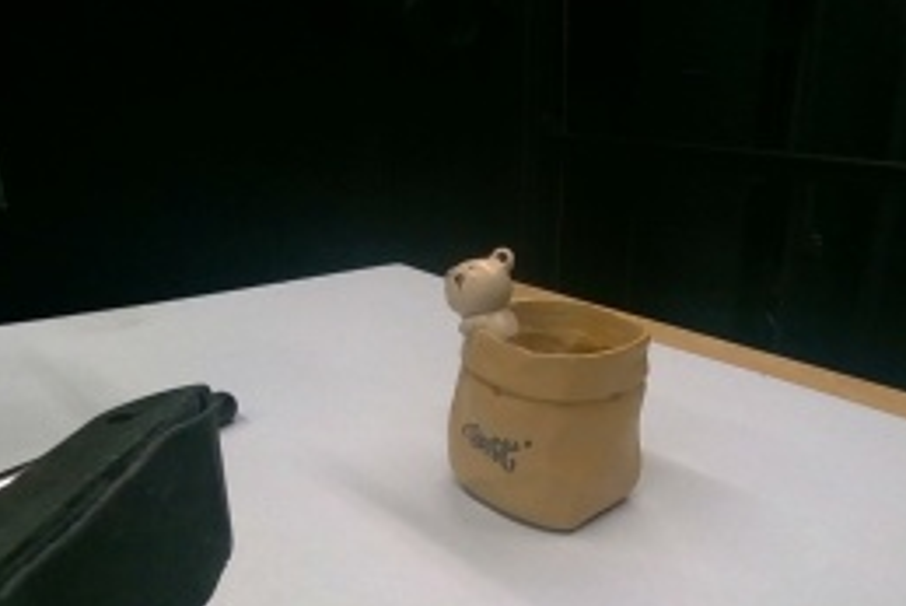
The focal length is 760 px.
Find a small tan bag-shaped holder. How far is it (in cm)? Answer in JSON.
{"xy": [550, 383], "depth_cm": 28.6}
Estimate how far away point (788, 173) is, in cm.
122.8
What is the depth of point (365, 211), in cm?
139.7
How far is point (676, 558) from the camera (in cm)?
29.6
